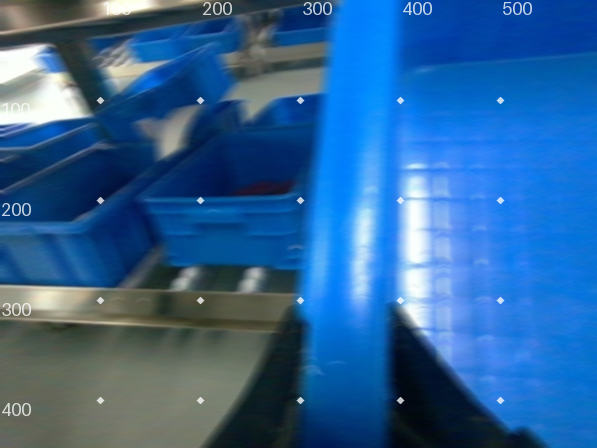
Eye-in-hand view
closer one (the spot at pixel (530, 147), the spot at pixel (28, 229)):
The spot at pixel (530, 147)
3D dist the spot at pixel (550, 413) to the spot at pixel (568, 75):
22.0 cm
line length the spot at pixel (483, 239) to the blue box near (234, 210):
51.5 cm
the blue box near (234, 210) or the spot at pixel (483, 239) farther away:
The blue box near (234, 210)
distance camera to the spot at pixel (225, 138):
106.7 cm
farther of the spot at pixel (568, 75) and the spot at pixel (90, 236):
The spot at pixel (90, 236)
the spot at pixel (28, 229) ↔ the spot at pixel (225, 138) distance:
53.5 cm
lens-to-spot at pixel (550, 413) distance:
19.0 cm
